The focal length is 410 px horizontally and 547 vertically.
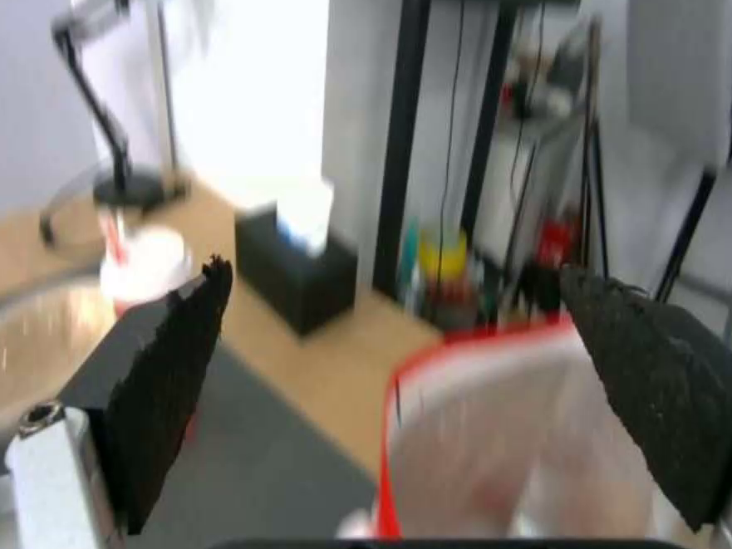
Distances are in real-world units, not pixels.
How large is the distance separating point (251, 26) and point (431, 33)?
409 mm

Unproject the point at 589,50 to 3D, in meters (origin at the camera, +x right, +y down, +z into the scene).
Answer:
(1.162, -0.876, 2.077)

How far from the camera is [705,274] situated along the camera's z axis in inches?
87.49

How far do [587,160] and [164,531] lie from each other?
95.61 inches

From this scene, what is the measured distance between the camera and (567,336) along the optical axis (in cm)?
24.0

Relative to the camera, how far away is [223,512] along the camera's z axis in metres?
0.45

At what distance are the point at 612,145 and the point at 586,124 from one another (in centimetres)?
41.3

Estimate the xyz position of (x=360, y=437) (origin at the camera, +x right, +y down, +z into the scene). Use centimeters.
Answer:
(-0.8, 16.6, 54.7)

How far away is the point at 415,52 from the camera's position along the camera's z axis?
2.441ft

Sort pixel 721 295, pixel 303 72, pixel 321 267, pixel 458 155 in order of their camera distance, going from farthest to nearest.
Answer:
1. pixel 721 295
2. pixel 458 155
3. pixel 303 72
4. pixel 321 267

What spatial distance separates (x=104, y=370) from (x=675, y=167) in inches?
113.58

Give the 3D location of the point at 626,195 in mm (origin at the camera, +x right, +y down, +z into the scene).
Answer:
(1621, -370, 2490)

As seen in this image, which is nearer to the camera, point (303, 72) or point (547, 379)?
point (547, 379)

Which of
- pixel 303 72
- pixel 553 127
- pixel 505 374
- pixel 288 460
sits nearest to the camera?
pixel 505 374

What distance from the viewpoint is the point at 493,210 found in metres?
1.75

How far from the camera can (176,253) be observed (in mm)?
435

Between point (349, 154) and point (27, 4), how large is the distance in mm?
965

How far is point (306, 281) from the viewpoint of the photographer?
2.077 feet

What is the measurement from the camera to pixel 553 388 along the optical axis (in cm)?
24.8

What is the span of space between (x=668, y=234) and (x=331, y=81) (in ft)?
8.14

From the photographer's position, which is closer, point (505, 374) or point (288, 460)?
point (505, 374)

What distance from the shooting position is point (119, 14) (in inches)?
31.17
